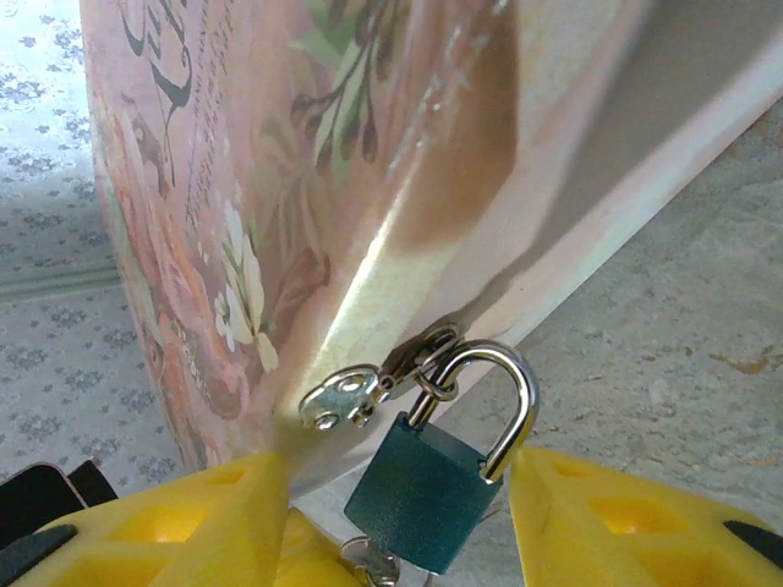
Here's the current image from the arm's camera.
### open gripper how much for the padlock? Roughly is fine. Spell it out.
one inch

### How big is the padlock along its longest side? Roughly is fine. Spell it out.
two inches

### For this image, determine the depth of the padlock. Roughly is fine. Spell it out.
four inches

